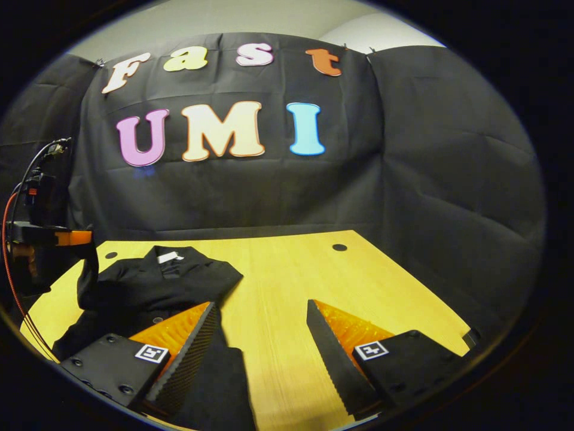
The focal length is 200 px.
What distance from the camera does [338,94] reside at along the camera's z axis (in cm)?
80.6

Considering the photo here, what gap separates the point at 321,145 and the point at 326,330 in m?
0.891

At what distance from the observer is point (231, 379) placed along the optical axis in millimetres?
159

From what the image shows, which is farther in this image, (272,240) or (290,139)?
(290,139)

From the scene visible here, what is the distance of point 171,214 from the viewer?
784mm

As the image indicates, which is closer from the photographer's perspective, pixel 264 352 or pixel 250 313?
pixel 264 352

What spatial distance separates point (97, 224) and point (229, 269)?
83.6 centimetres

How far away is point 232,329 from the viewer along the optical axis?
26.5 centimetres

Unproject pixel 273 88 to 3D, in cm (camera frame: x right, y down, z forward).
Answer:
(-3.1, -67.0, 73.3)

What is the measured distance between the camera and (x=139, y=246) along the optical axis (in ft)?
1.888

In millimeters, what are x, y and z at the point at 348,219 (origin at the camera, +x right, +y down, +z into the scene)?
(327, 16, 1002)

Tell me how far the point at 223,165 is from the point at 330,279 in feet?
2.148

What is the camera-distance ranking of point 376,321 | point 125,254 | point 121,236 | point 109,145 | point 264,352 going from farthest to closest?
point 121,236 → point 109,145 → point 125,254 → point 376,321 → point 264,352

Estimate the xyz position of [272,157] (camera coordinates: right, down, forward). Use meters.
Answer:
(-0.056, -0.288, 0.821)

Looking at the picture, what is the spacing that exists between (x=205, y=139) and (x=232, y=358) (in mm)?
845

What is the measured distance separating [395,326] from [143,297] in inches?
19.88

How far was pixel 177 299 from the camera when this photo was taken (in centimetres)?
31.5

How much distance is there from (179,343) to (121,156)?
98.7 cm

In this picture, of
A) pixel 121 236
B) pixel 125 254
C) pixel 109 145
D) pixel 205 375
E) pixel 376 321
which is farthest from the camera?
pixel 121 236

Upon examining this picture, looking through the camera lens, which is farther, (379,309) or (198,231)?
(198,231)

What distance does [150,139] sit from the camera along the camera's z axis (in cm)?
66.1

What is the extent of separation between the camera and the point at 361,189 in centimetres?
96.9

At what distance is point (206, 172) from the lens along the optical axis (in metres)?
0.774
